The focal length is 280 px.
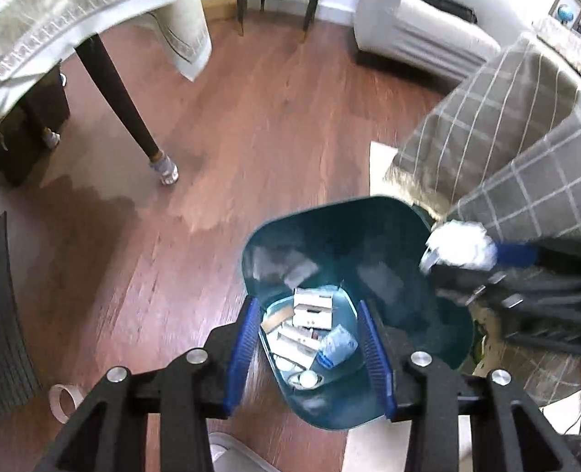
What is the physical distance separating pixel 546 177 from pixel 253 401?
1.766ft

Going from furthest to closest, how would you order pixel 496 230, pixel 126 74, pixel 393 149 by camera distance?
pixel 126 74 > pixel 393 149 > pixel 496 230

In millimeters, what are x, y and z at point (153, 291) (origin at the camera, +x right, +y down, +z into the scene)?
(-280, 112, 520)

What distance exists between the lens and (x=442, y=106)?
31.1 cm

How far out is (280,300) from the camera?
0.526 metres

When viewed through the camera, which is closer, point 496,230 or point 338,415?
point 496,230

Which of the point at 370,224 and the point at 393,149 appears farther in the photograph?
the point at 393,149

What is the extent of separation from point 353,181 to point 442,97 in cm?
75.6

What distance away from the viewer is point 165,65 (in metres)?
0.894

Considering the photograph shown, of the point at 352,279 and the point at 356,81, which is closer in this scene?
the point at 352,279

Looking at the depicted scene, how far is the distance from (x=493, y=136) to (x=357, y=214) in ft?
0.638

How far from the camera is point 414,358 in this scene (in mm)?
72

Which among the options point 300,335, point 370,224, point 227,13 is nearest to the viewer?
point 370,224

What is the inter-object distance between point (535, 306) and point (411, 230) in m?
0.263

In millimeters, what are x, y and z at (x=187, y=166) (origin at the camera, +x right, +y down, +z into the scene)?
(-264, -176, 670)

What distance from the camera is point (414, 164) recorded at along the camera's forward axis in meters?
0.379

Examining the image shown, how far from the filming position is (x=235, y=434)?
1.367 feet

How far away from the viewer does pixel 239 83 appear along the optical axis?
2.809 feet

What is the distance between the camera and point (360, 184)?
703 mm

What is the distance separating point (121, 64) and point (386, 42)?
3.698 feet

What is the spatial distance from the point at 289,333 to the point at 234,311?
4.59 inches

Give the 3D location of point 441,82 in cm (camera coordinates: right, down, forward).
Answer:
(71.9, -74.8, 107.1)

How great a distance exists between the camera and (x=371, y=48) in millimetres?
919
